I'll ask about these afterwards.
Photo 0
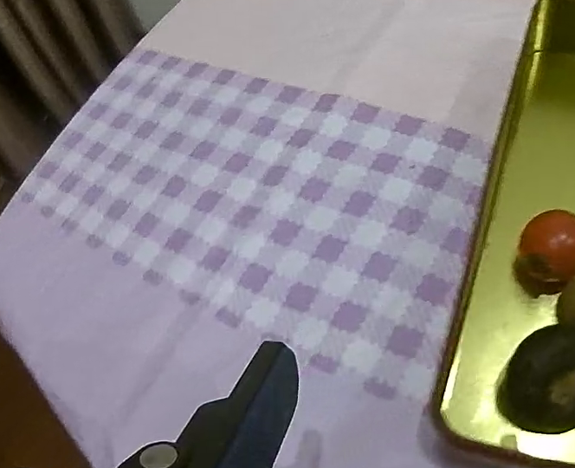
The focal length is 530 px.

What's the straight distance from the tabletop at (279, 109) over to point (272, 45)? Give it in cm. 5.9
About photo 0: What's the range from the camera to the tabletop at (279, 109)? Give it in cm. 29.7
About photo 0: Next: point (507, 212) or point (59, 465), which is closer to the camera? point (507, 212)
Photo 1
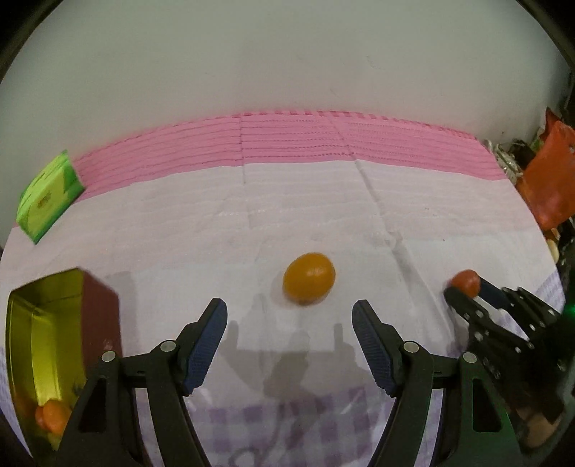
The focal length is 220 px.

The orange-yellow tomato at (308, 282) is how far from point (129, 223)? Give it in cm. 20.1
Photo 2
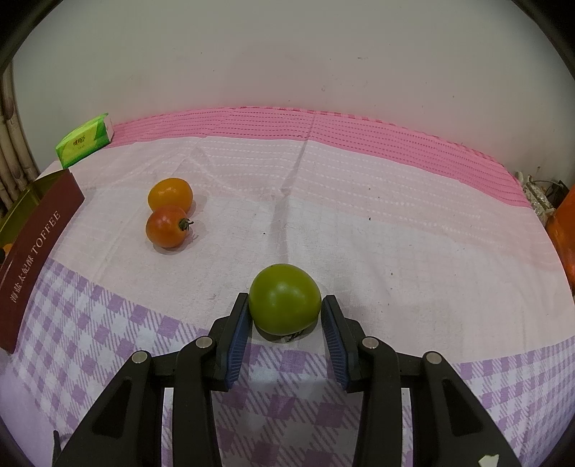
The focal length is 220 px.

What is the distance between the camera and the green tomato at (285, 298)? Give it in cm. 10.0
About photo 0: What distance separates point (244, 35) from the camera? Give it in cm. 34.3
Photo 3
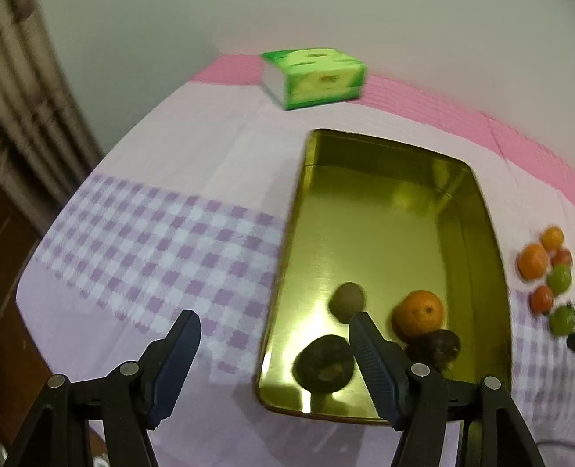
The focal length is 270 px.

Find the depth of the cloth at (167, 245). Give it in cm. 22.4
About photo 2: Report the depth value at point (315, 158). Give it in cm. 23.6
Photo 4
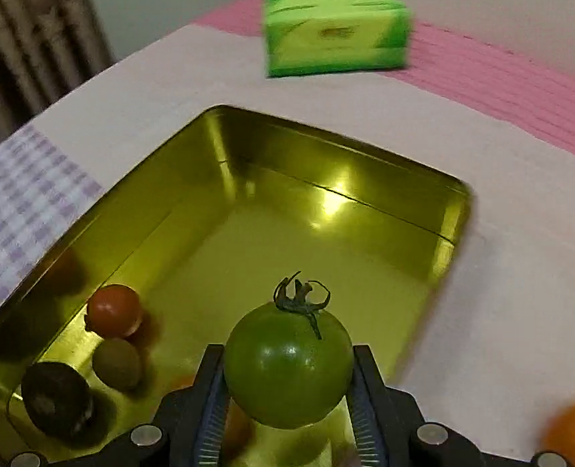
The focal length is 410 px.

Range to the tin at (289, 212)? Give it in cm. 25.4
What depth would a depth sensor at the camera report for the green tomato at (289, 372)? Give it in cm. 9.8
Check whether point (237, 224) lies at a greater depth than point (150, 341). yep
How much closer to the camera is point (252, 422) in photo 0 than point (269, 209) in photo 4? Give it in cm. 16.3
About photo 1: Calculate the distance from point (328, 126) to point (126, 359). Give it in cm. 36.7
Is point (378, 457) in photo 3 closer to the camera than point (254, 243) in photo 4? yep
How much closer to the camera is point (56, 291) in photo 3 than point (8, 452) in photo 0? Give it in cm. 79.8
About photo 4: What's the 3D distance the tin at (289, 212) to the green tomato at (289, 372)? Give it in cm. 16.3
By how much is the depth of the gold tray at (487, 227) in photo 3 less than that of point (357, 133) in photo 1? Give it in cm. 12.0
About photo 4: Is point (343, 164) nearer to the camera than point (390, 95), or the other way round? point (343, 164)
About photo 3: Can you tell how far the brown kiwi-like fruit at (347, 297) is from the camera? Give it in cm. 18.0
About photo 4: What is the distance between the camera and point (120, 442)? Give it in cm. 7.2
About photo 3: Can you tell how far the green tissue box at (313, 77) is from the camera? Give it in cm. 31.6
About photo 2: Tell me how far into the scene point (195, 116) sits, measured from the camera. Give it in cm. 35.0
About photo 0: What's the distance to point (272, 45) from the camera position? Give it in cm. 32.9
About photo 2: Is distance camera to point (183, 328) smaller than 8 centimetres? nope
